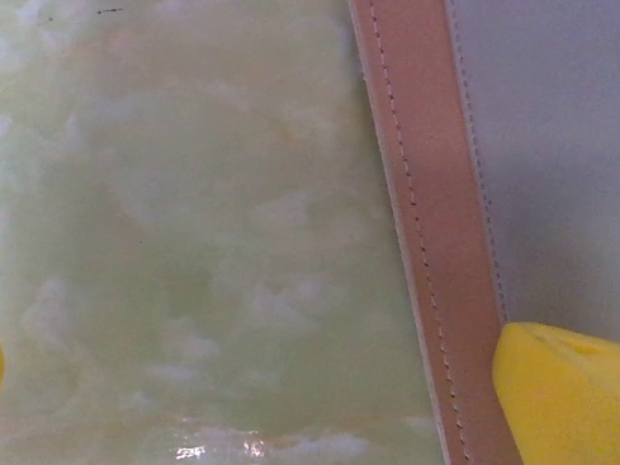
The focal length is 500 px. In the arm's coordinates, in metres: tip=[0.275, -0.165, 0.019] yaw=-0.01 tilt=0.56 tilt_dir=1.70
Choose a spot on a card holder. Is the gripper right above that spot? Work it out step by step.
Card holder: pixel (503, 43)
Going straight down, the gripper lands at: (249, 307)
Gap right in the picture ≈ 0.049 m
Gap up in the picture ≈ 0.052 m
Picture right, in the arm's axes = (cos(yaw), sin(yaw)) = (cos(-0.01), sin(-0.01)) = (1.000, -0.010)
Picture up, in the arm's axes = (-sin(yaw), cos(yaw)) = (0.010, 1.000)
Move = gap right × picture right + gap up × picture up = 0.049 × (1.000, -0.010) + 0.052 × (0.010, 1.000) = (0.050, 0.052) m
Target = tip + move = (0.275, -0.165) + (0.050, 0.052) = (0.325, -0.113) m
Length of the move = √(0.050² + 0.052²) = 0.072 m
Lined up (within 0.02 m)? 0.072 ≥ 0.02, so no
